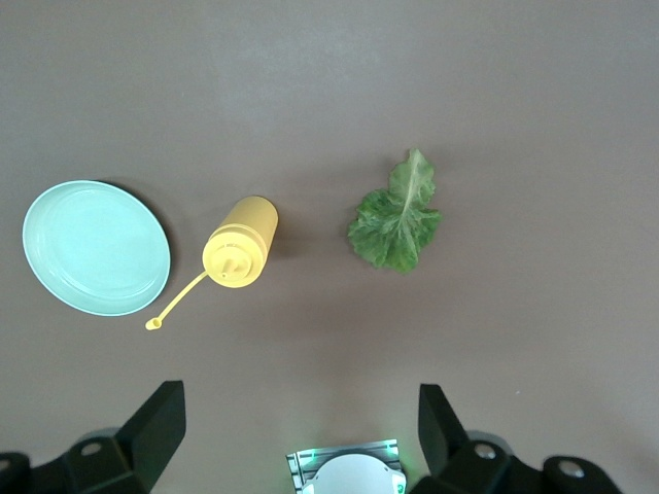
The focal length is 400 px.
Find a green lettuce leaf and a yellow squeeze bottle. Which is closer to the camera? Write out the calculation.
Green lettuce leaf: pixel (396, 221), depth ≈ 54.4 cm
Yellow squeeze bottle: pixel (240, 243), depth ≈ 39.8 cm
Comparison: 39.8 < 54.4
Closer: yellow squeeze bottle
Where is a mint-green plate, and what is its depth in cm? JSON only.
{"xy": [96, 248], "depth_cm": 56.2}
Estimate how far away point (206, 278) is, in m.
0.587
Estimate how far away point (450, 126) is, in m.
0.517
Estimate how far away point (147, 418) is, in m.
0.122
